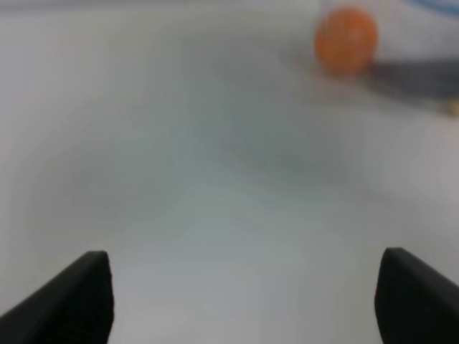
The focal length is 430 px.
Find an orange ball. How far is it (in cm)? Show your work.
Position in the image: (346, 36)
Endpoints: (315, 41), (377, 41)
Span in the image = 377 - 315 = 62 px
Real span ≈ 7.6 cm
Distance = focal length × real span / span in the image = 430 × 7.6 / 62 = 52.7 cm
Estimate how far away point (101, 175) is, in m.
0.473
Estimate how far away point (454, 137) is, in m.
0.478
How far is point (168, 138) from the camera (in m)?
0.497
